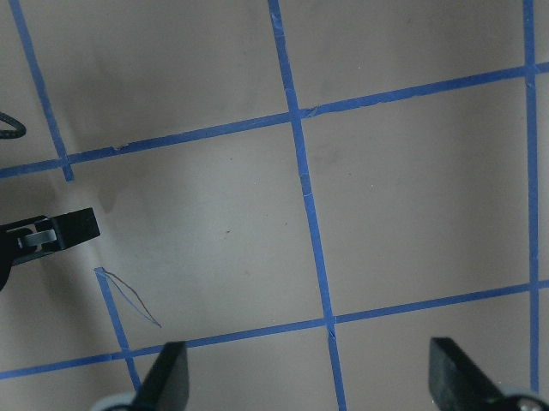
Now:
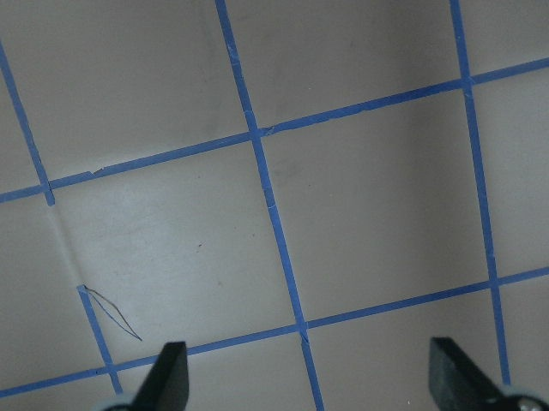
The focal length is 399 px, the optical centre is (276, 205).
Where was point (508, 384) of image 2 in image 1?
[535, 386]
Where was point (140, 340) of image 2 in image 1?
[159, 326]
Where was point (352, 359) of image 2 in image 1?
[379, 356]
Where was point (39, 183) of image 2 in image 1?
[56, 157]
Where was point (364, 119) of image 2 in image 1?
[415, 105]
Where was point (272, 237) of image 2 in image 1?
[305, 227]
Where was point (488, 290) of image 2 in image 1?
[527, 293]
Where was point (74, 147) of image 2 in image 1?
[96, 120]
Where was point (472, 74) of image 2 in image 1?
[537, 61]
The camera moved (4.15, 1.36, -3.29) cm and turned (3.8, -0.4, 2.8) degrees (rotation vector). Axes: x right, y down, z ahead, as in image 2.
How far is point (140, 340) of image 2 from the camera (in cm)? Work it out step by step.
Same point in image 1: (159, 326)
Lens distortion: small
Without the rotation = (159, 326) rotated by (-3.8, 0.4, -2.8) degrees = (166, 361)
Parallax in x = 166 - 140 = 26 px
Pixels from centre = 166 - 276 = -110 px
Depth = (focal length · move right - pixels from centre · move ahead) / parallax = (399 · 4.15 - (-110) · (-3.29)) / 26 = (1655.85 - 361.9) / 26 = 1293.95 / 26 = 49.8 cm
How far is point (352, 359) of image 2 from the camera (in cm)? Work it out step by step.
Same point in image 1: (379, 356)
Lens distortion: small
Without the rotation = (379, 356) rotated by (-3.8, 0.4, -2.8) degrees = (393, 382)
Parallax in x = 393 - 352 = 41 px
Pixels from centre = 393 - 276 = 117 px
Depth = (focal length · move right - pixels from centre · move ahead) / parallax = (399 · 4.15 - 117 · (-3.29)) / 41 = (1655.85 - (-384.93)) / 41 = 2040.78 / 41 = 49.8 cm
